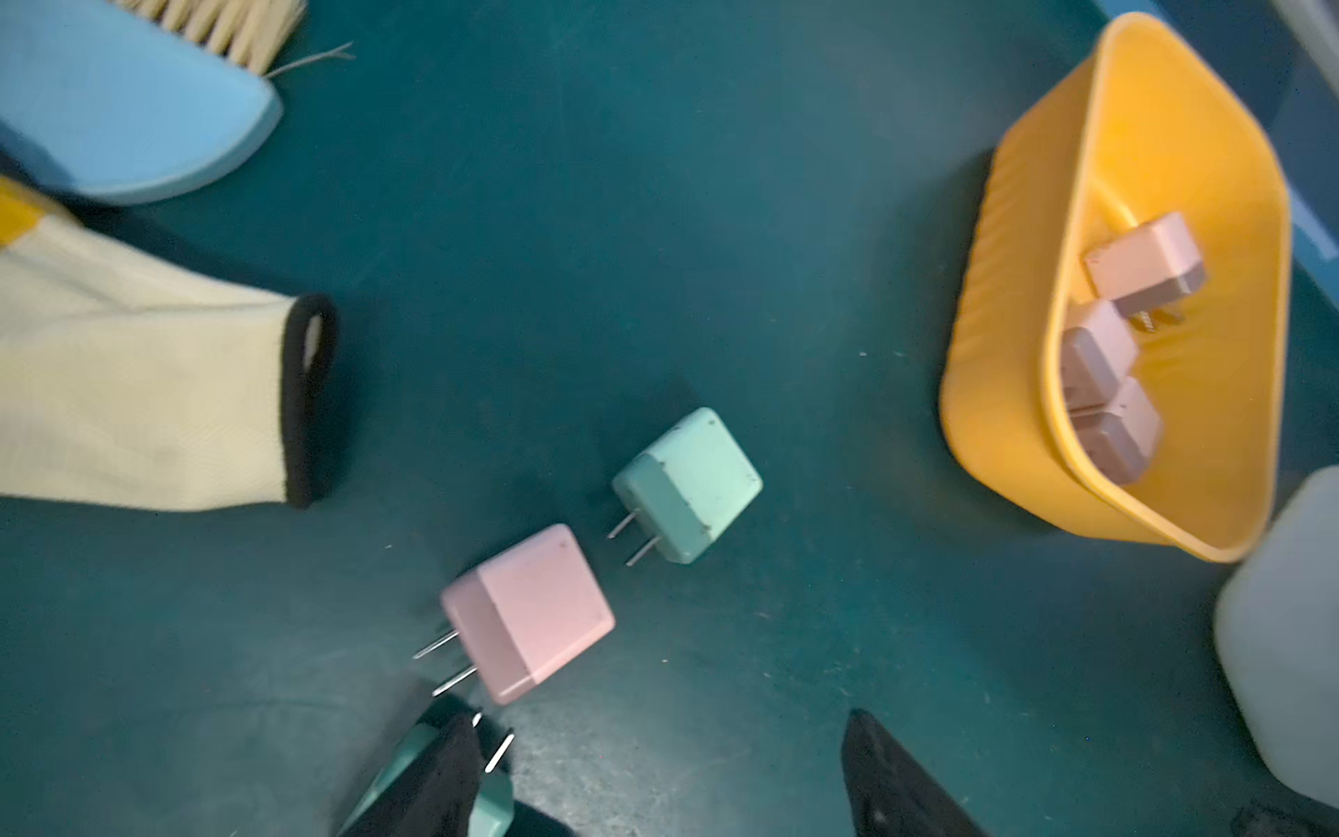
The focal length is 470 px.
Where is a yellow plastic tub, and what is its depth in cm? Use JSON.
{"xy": [999, 420], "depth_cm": 20.2}
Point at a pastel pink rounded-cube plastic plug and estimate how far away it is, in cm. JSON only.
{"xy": [540, 607], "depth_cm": 15.5}
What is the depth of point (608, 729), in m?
0.182
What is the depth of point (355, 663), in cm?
15.9
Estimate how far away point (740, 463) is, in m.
0.182
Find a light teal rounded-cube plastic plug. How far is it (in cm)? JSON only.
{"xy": [688, 481], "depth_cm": 17.5}
